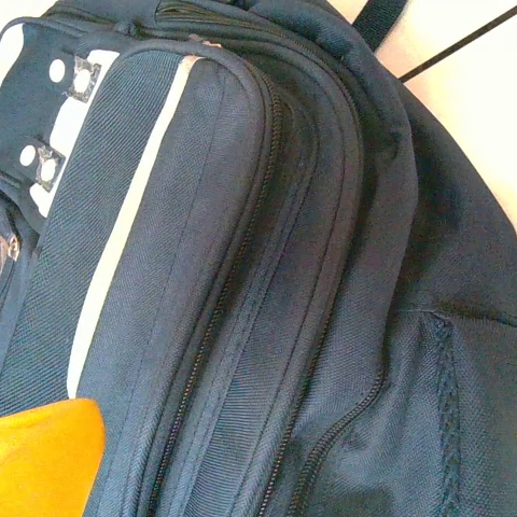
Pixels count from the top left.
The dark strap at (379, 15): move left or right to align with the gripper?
left

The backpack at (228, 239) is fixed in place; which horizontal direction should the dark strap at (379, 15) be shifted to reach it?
left

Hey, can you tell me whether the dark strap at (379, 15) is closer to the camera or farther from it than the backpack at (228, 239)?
farther

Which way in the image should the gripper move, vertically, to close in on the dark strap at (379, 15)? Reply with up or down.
up

